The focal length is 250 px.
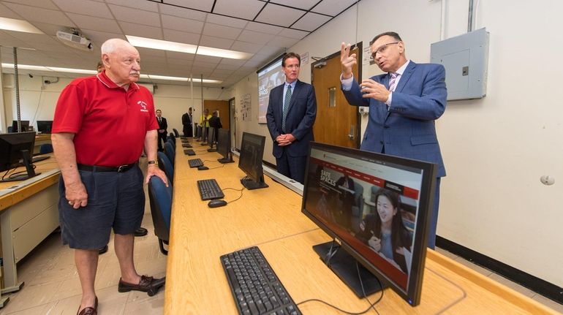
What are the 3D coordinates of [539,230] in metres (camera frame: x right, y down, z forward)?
(1.76, 0.50, 1.68)

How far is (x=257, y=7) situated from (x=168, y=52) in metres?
2.99

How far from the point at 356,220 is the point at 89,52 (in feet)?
22.2

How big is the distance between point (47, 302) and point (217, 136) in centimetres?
220

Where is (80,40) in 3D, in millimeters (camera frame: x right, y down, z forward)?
(-3336, -1944, 4082)

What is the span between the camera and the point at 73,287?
70.7 inches

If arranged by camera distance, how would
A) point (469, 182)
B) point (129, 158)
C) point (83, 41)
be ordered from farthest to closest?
point (83, 41)
point (469, 182)
point (129, 158)

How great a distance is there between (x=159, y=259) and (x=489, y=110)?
2.95 metres

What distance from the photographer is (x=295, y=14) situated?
3414 millimetres

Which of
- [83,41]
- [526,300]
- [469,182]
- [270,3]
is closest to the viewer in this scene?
[526,300]

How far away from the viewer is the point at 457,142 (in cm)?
212

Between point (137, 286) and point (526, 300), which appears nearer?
point (526, 300)

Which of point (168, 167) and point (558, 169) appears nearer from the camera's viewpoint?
point (558, 169)

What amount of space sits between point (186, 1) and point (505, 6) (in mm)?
3242

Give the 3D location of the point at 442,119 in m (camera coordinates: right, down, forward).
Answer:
(1.45, -0.34, 2.21)

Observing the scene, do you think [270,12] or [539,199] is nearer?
[539,199]

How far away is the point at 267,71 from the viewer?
19.2 feet

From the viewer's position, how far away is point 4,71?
766 centimetres

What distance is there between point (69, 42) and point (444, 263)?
5680 millimetres

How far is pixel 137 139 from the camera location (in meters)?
1.50

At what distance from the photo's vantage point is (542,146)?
5.41 feet

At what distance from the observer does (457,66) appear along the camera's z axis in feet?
6.49

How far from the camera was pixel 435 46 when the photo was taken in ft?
6.98
